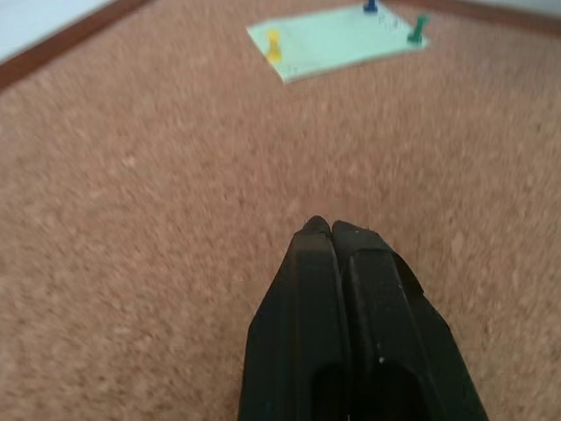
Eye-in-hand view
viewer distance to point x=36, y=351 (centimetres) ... 10.4
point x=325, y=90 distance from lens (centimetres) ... 16.8
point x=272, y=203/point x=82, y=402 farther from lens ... point x=272, y=203
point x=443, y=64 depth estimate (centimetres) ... 17.8
